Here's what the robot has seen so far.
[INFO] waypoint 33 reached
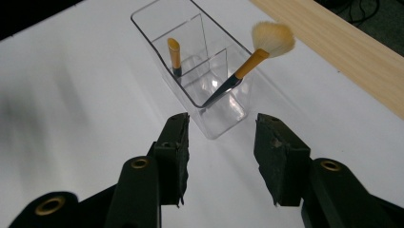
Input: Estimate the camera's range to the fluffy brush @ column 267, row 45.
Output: approx. 12.9 cm
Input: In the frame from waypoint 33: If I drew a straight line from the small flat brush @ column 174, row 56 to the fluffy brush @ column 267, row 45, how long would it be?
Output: approx. 6.3 cm
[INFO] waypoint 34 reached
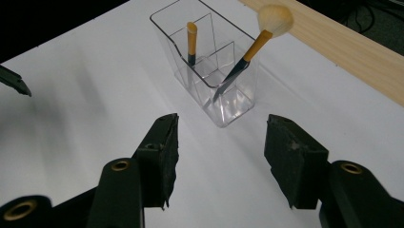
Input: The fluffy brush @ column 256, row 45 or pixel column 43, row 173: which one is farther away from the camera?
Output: pixel column 43, row 173
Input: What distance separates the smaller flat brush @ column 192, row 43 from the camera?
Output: approx. 17.9 cm
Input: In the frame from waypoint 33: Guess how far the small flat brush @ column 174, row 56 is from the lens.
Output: approx. 14.8 cm
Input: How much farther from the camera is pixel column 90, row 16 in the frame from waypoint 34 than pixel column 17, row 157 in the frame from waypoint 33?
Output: 21.1 cm
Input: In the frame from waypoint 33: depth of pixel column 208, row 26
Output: approx. 20.5 cm
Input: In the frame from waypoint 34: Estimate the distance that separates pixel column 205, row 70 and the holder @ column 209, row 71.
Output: approx. 1.0 cm
